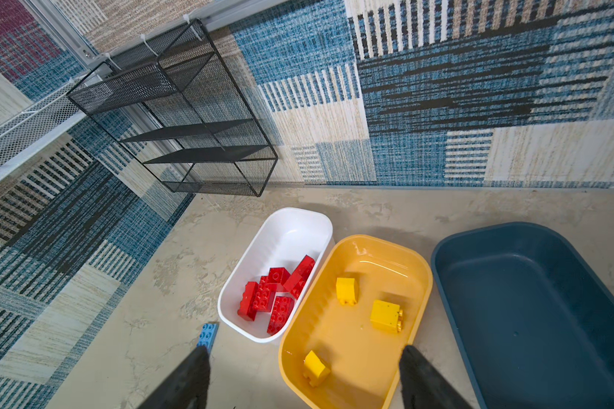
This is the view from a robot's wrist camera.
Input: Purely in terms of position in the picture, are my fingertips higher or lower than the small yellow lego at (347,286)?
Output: Lower
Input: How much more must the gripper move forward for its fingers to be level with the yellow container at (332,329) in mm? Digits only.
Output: 238
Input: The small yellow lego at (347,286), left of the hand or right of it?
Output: right
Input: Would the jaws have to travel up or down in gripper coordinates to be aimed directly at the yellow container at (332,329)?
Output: down
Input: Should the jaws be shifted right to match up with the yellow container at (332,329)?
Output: Yes
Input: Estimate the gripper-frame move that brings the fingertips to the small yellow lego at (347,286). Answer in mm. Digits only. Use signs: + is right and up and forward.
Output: 76, -197, 271
